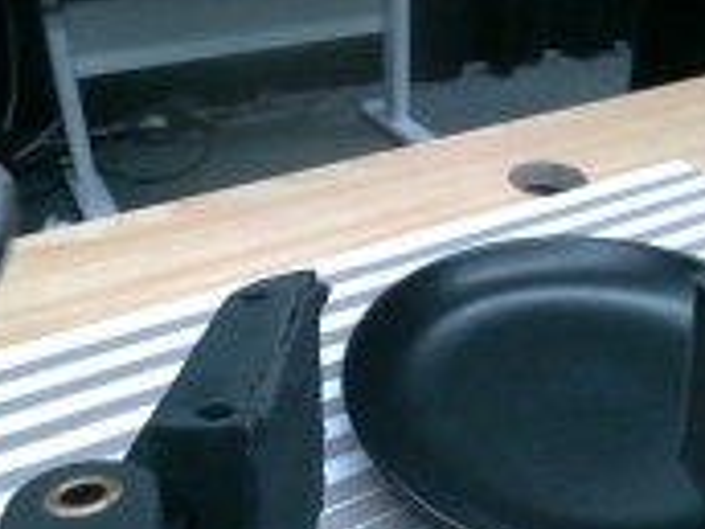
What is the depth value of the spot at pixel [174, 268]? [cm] 47.5 cm.
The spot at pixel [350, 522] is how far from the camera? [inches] It's 12.8 in away.
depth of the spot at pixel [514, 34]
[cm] Around 240.5 cm.
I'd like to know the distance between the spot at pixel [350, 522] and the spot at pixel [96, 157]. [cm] I get 178.4 cm.
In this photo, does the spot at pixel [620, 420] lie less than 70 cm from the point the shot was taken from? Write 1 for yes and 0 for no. 1
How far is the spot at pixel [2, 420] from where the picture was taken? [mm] About 378 mm from the camera.
